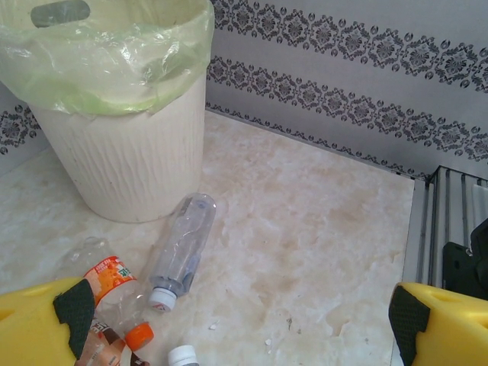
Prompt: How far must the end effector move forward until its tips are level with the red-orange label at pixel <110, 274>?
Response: approx. 21.5 cm

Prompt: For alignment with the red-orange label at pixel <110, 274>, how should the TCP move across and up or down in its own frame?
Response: left 16.2 cm, down 19.0 cm

